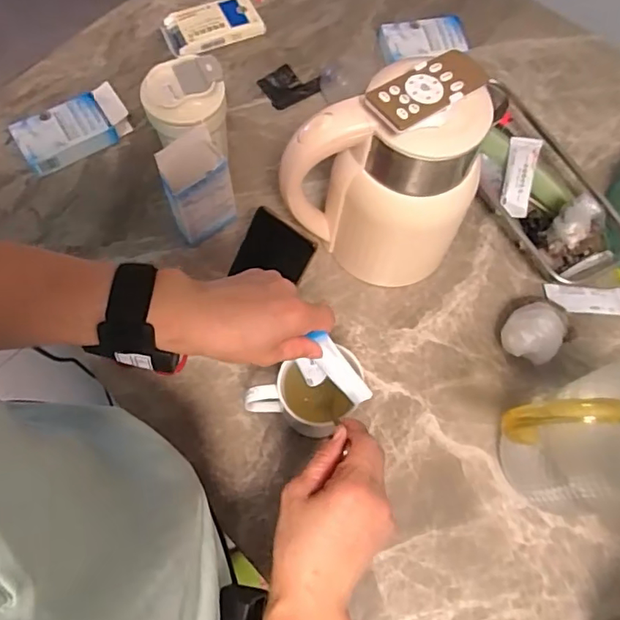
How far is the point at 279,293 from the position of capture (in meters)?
0.37

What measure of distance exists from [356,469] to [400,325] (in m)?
0.30

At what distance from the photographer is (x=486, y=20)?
2.624ft

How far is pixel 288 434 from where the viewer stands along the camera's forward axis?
0.56m

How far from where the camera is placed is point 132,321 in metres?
0.33

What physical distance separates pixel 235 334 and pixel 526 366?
1.280ft

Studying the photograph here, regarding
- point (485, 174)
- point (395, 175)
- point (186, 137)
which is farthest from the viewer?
point (485, 174)

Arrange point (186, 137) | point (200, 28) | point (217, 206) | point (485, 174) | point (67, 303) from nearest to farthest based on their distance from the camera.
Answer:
1. point (67, 303)
2. point (186, 137)
3. point (217, 206)
4. point (485, 174)
5. point (200, 28)

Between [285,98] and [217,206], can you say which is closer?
[217,206]

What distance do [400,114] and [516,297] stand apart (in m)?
0.31

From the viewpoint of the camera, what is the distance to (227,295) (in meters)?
0.36

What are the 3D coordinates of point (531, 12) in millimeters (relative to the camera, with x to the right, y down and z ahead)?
(341, -457, 827)

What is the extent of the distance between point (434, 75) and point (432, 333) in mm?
283

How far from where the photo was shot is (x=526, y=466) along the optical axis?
1.792 feet

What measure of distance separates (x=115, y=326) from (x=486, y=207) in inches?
20.11

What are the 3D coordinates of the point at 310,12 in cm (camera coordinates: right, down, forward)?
(0.0, -45.2, 80.8)

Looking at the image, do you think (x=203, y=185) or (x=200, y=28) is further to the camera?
(x=200, y=28)

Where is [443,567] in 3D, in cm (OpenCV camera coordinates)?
(13.2, 25.6, 51.7)

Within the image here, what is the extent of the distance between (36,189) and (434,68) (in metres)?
0.52

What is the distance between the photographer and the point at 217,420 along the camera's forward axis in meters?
0.56

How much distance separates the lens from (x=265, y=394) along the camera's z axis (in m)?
0.49

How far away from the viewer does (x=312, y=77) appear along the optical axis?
0.76m

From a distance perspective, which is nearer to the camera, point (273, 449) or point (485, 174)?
point (273, 449)
